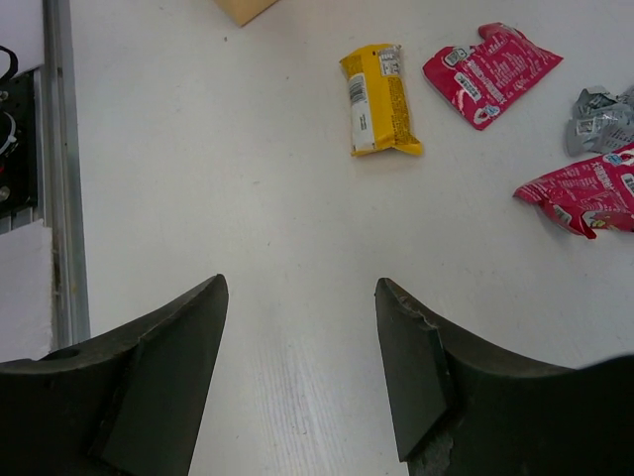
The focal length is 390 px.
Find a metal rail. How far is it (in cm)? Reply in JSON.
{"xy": [60, 178], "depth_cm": 46.1}
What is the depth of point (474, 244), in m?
0.33
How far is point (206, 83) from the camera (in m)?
0.45
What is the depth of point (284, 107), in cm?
41.2
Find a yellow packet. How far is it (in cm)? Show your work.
Pixel: (376, 98)
Opposite edges: (350, 106), (406, 99)
Size in the image = sqrt((406 - 350)^2 + (106 - 99)^2) = 56 px
Physical size ≈ 5.3 cm
Depth = focal length * physical size / size in the image = 390 * 5.3 / 56 = 36.9 cm
